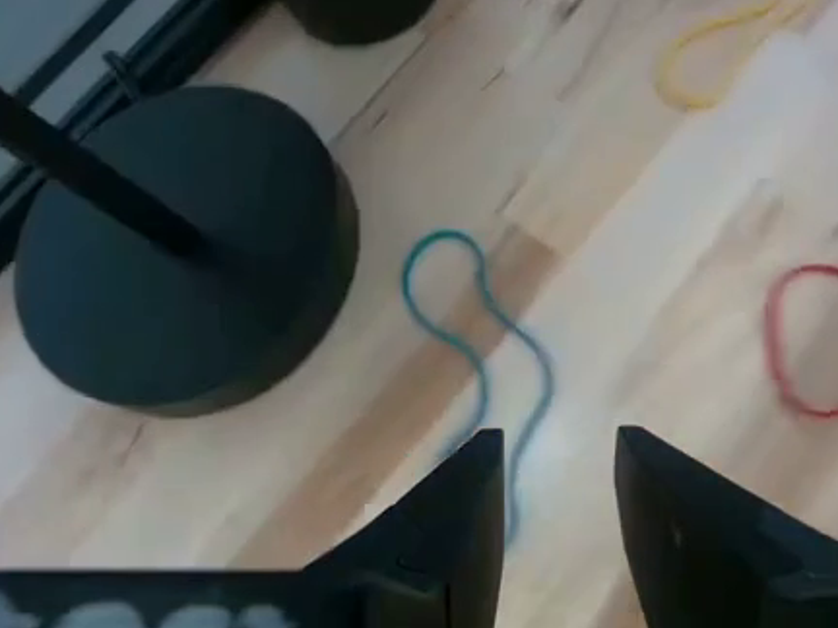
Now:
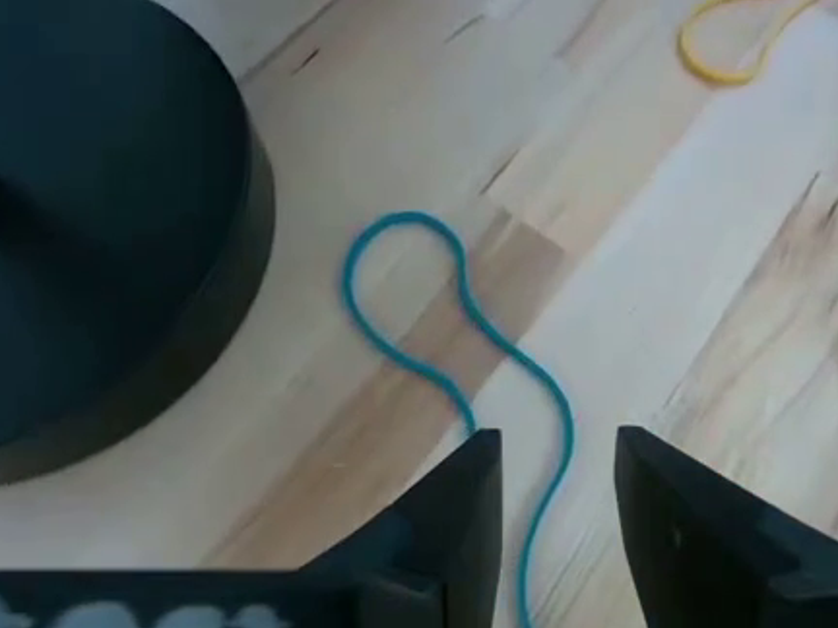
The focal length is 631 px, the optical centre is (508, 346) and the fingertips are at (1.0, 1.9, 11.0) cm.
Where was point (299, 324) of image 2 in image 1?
[375, 311]
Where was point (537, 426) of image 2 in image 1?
[527, 380]
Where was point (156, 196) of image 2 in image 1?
[281, 235]
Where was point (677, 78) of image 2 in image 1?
[655, 107]
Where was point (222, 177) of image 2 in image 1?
[320, 220]
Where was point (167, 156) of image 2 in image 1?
[286, 208]
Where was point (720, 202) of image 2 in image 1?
[679, 208]
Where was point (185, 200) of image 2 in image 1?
[298, 237]
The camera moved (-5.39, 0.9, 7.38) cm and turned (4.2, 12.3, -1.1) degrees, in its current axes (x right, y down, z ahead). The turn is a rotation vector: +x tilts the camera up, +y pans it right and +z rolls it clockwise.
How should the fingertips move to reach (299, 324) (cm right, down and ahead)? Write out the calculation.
Same point in image 1: (375, 311)
Lens distortion: small
Corrected for the turn = (375, 311) rotated by (-4.2, -12.3, 1.1) degrees = (225, 353)
Parallax in x = 225 - 299 = -74 px
Pixels from centre = 225 - 508 = -283 px
Depth = (focal length * move right - pixels from centre * move ahead) / parallax = (631 * (-5.39) - (-283) * 7.38) / (-74) = (-3401.09 - (-2088.54)) / (-74) = -1312.55 / (-74) = 17.7 cm
Right of the camera = (x - centre x) * depth / focal length = (299 - 508) * 17.7 / 631 = -5.9 cm
Down from the camera = (y - centre y) * depth / focal length = (324 - 346) * 17.7 / 631 = -0.6 cm
Offset = (right, down, depth) - fingertips = (-5.9, -0.6, 17.7) - (1.0, 1.9, 11.0) = (-6.9, -2.5, 6.7) cm
If I closed now, would that point be between the fingertips? no
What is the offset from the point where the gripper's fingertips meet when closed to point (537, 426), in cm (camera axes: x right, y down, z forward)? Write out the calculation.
Same point in image 1: (527, 380)
Lens distortion: small
Corrected for the turn = (527, 380) rotated by (-4.2, -12.3, 1.1) degrees = (389, 427)
Parallax in x = 389 - 537 = -148 px
Pixels from centre = 389 - 508 = -119 px
Depth = (focal length * move right - pixels from centre * move ahead) / parallax = (631 * (-5.39) - (-119) * 7.38) / (-148) = (-3401.09 - (-878.22)) / (-148) = -2522.87 / (-148) = 17.0 cm
Right of the camera = (x - centre x) * depth / focal length = (537 - 508) * 17.0 / 631 = 0.8 cm
Down from the camera = (y - centre y) * depth / focal length = (426 - 346) * 17.0 / 631 = 2.2 cm
Offset = (right, down, depth) - fingertips = (0.8, 2.2, 17.0) - (1.0, 1.9, 11.0) = (-0.2, 0.3, 6.0) cm
If I closed now, would that point be between the fingertips? no
